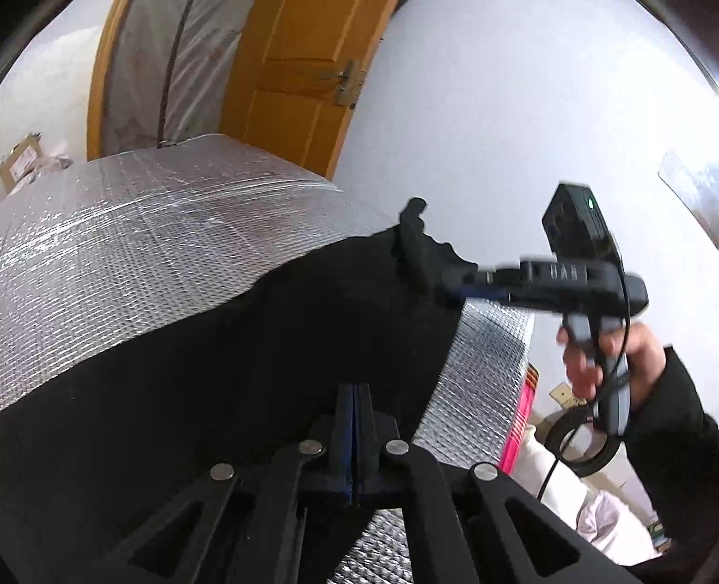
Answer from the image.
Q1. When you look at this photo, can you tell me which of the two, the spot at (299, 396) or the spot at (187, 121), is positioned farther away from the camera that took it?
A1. The spot at (187, 121) lies farther out.

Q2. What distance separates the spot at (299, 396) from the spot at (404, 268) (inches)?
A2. Roughly 6.9 inches.

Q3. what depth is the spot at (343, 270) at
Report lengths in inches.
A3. Around 9.5 inches.

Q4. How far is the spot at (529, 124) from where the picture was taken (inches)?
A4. About 26.4 inches from the camera.

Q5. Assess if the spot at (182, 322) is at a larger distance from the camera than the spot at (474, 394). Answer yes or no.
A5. no

